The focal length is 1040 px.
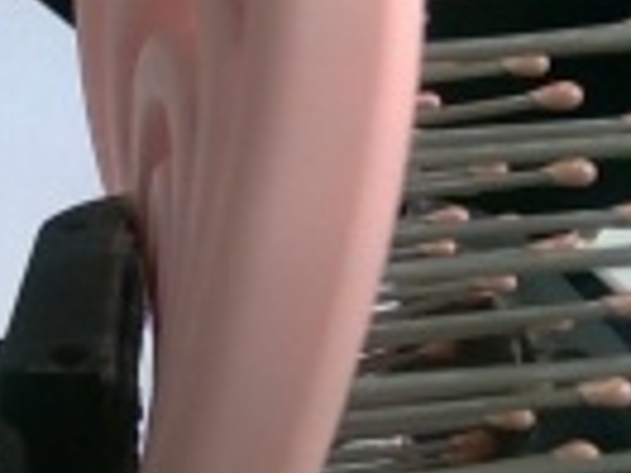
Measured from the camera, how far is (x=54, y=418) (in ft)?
0.25

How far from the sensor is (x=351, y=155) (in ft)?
0.17

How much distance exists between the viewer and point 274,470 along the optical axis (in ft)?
0.18

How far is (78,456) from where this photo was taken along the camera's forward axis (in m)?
0.08

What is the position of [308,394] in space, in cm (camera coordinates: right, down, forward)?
(-0.1, 0.8, 5.3)

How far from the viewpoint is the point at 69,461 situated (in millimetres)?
77

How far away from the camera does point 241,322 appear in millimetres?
53

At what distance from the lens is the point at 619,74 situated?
1.28 m

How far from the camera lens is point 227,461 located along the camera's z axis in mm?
54

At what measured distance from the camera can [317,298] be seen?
52mm
